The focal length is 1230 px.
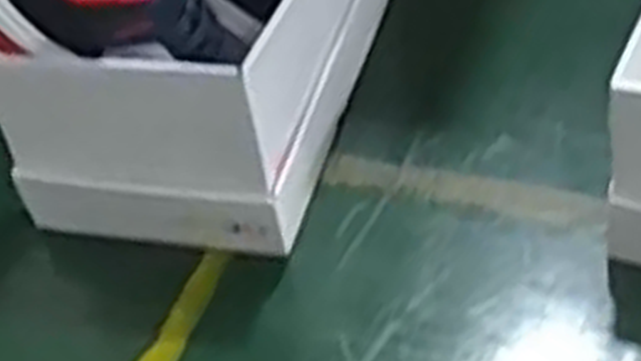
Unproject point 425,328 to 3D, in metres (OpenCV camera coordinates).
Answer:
(0.061, 0.086, 0.709)

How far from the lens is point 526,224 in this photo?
758mm

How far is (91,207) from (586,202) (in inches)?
12.17

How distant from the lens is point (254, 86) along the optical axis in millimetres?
704

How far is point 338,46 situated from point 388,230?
0.145 m

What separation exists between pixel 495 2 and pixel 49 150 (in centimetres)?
36.4

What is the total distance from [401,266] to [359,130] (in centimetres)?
13.9

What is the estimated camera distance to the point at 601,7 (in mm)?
911

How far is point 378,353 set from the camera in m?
0.702

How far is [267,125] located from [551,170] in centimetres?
19.6

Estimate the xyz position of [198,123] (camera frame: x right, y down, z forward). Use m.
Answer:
(-0.071, -0.033, 0.737)

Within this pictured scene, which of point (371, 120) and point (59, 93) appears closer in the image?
point (59, 93)

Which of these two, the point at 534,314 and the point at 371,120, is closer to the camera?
the point at 534,314

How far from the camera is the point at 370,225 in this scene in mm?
774

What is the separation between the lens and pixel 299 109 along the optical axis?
77.3 cm

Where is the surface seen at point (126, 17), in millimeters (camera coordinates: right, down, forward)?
(-108, -92, 713)

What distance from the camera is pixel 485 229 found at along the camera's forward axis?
2.491ft

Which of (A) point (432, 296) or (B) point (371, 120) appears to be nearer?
(A) point (432, 296)

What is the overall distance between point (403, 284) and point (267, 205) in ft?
0.306

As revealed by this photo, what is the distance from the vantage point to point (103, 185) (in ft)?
2.516

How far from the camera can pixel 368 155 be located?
834 millimetres
